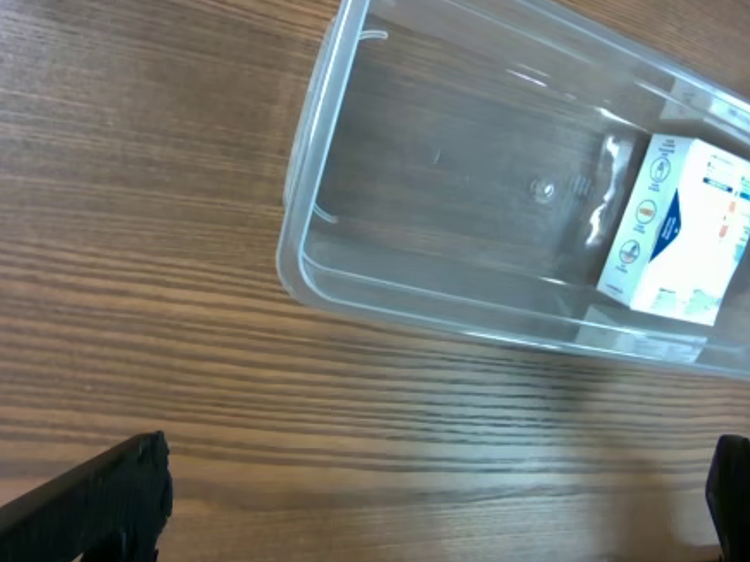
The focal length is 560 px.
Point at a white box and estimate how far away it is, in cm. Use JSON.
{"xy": [704, 188], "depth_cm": 32.8}
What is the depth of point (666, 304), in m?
0.346
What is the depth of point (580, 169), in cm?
34.3
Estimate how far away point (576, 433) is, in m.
0.409
